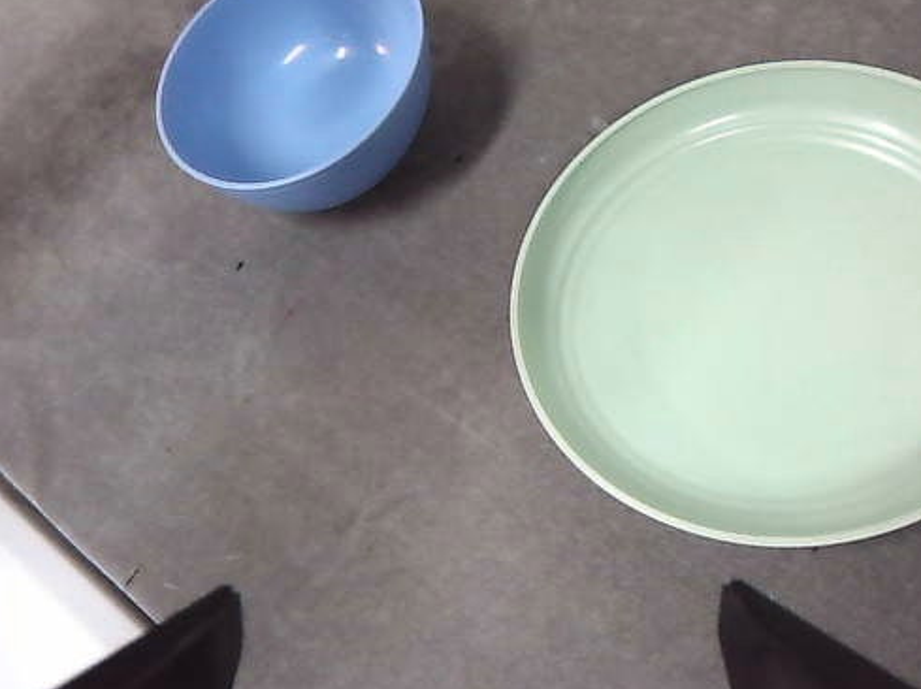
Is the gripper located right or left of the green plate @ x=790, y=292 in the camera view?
left
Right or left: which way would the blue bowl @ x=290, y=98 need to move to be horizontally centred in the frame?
right
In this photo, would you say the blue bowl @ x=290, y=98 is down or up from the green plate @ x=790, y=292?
up
